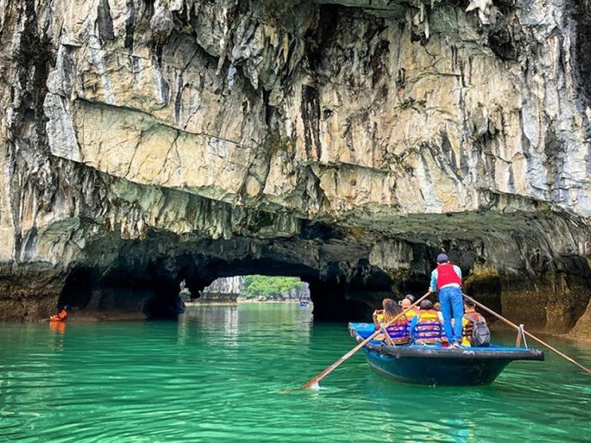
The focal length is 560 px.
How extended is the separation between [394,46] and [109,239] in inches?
526

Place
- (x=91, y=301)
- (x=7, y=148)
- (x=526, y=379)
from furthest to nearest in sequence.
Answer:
(x=91, y=301) > (x=7, y=148) > (x=526, y=379)

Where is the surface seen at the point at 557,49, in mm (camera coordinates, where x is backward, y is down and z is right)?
(-12100, -3753, 5706)

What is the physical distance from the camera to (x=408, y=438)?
5.12 metres

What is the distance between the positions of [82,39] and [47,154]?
4.69 metres

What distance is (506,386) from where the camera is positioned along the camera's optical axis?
785 cm

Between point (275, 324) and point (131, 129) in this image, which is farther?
point (275, 324)

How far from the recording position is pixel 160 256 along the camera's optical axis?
2606 cm

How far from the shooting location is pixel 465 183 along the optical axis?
1443 centimetres

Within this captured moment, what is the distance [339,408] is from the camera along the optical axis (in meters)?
6.34

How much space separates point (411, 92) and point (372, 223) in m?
5.01

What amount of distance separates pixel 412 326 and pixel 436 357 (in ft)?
4.13

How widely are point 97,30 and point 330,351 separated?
1002 centimetres

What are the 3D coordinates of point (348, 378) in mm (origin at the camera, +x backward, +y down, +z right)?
(-8605, 2434, 814)

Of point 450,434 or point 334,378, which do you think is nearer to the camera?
point 450,434

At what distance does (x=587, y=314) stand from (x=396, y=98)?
7656mm

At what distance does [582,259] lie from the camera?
604 inches

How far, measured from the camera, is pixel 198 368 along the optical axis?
958 cm

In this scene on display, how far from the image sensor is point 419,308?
8980 mm

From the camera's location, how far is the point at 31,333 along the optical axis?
15804 millimetres

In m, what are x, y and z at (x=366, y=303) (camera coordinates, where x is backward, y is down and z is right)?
(-29.81, 4.41, 3.82)

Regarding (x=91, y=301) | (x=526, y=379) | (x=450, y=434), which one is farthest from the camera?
(x=91, y=301)

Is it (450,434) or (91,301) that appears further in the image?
(91,301)
